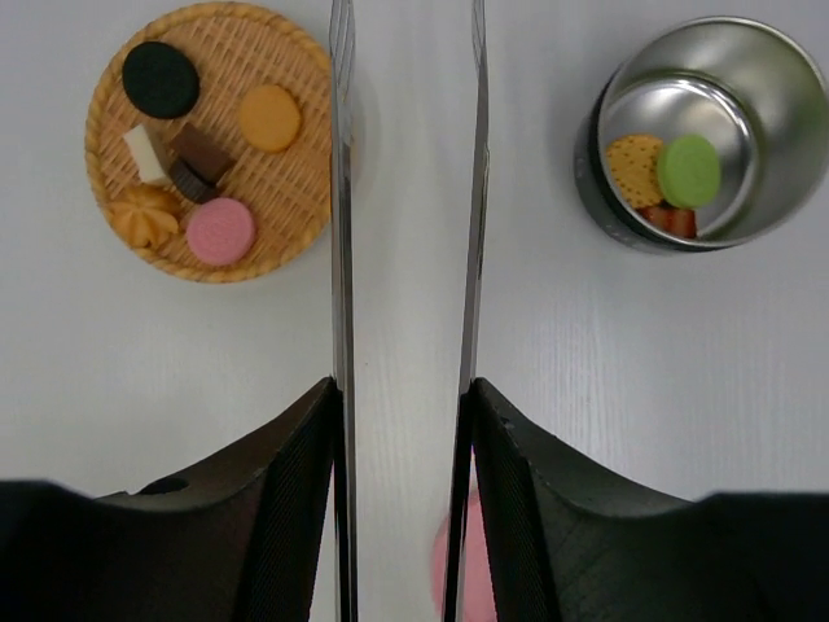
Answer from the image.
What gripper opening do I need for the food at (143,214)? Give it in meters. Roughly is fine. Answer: Approximately 0.04 meters.
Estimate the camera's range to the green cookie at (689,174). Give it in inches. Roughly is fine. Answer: Depth: 12 inches.
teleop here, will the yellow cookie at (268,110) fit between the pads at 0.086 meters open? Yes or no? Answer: yes
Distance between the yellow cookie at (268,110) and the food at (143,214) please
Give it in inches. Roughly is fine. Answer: ~4 inches
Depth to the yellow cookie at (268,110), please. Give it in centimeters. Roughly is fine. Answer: About 32 centimeters from the camera.
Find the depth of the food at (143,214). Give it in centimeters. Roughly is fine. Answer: 32 centimeters, roughly.
